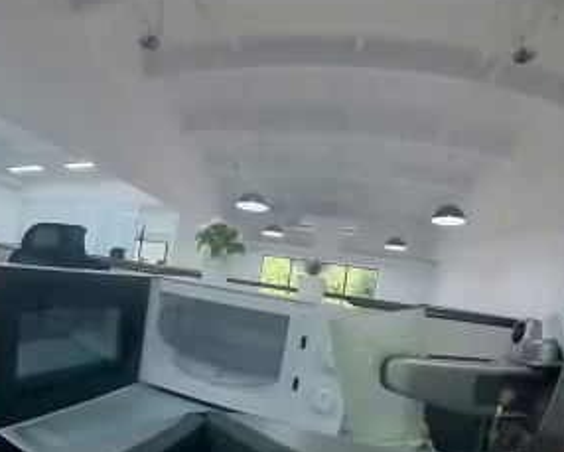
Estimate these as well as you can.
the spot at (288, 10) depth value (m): 2.87
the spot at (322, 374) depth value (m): 0.49
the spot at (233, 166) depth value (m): 5.72
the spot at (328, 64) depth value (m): 3.53
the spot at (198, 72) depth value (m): 3.74
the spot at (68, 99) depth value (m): 2.64
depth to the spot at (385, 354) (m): 0.20
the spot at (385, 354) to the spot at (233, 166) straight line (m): 5.74
